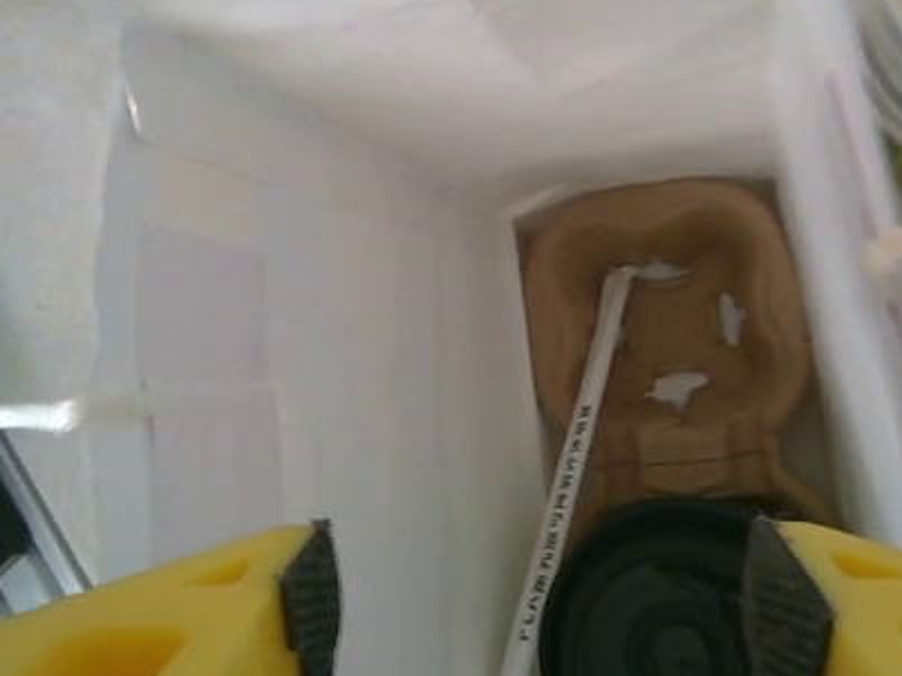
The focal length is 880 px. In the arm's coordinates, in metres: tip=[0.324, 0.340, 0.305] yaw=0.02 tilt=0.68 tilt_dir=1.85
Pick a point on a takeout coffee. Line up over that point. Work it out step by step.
Takeout coffee: pixel (654, 650)
Where the gripper would land: (671, 455)
Offset right in the picture ~ -0.003 m
Offset up in the picture ~ -0.049 m
Picture right, in the arm's axes = (cos(yaw), sin(yaw)) = (cos(0.02), sin(0.02)) = (1.000, 0.020)
Picture up, in the arm's axes = (-sin(yaw), cos(yaw)) = (-0.020, 1.000)
Move = offset right * picture right + offset up * picture up = -0.003 * (1.000, 0.020) + (-0.049) * (-0.020, 1.000) = (-0.002, -0.049) m
New position = tip + move = (0.324, 0.340) + (-0.002, -0.049) = (0.322, 0.291) m
Length of the move = sqrt((-0.002)**2 + (-0.049)**2) = 0.049 m
Lined up before the move (within 0.02 m)? 0.049 >= 0.02, so no
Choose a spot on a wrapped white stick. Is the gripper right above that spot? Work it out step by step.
Wrapped white stick: pixel (569, 475)
Where the gripper would land: (671, 455)
Offset right in the picture ~ -0.038 m
Offset up in the picture ~ -0.006 m
Picture right, in the arm's axes = (cos(yaw), sin(yaw)) = (cos(0.02), sin(0.02)) = (1.000, 0.020)
Picture up, in the arm's axes = (-sin(yaw), cos(yaw)) = (-0.020, 1.000)
Move = offset right * picture right + offset up * picture up = -0.038 * (1.000, 0.020) + (-0.006) * (-0.020, 1.000) = (-0.038, -0.007) m
New position = tip + move = (0.324, 0.340) + (-0.038, -0.007) = (0.286, 0.333) m
Length of the move = sqrt((-0.038)**2 + (-0.007)**2) = 0.039 m
Lined up (within 0.02 m)? 0.039 >= 0.02, so no
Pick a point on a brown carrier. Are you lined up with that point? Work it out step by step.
Brown carrier: pixel (683, 314)
Where the gripper would land: (671, 455)
Offset right in the picture ~ 0.005 m
Offset up in the picture ~ 0.058 m
Picture right, in the arm's axes = (cos(yaw), sin(yaw)) = (cos(0.02), sin(0.02)) = (1.000, 0.020)
Picture up, in the arm's axes = (-sin(yaw), cos(yaw)) = (-0.020, 1.000)
Move = offset right * picture right + offset up * picture up = 0.005 * (1.000, 0.020) + 0.058 * (-0.020, 1.000) = (0.004, 0.058) m
New position = tip + move = (0.324, 0.340) + (0.004, 0.058) = (0.328, 0.398) m
Length of the move = sqrt(0.004**2 + 0.058**2) = 0.058 m
Lined up (within 0.02 m)? 0.058 >= 0.02, so no
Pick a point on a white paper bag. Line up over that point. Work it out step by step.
White paper bag: pixel (303, 303)
Where the gripper would land: (671, 455)
Offset right in the picture ~ -0.073 m
Offset up in the picture ~ 0.041 m
Picture right, in the arm's axes = (cos(yaw), sin(yaw)) = (cos(0.02), sin(0.02)) = (1.000, 0.020)
Picture up, in the arm's axes = (-sin(yaw), cos(yaw)) = (-0.020, 1.000)
Move = offset right * picture right + offset up * picture up = -0.073 * (1.000, 0.020) + 0.041 * (-0.020, 1.000) = (-0.074, 0.040) m
New position = tip + move = (0.324, 0.340) + (-0.074, 0.040) = (0.250, 0.380) m
Length of the move = sqrt((-0.074)**2 + 0.040**2) = 0.084 m
Lined up before the move (within 0.02 m)? 0.084 >= 0.02, so no
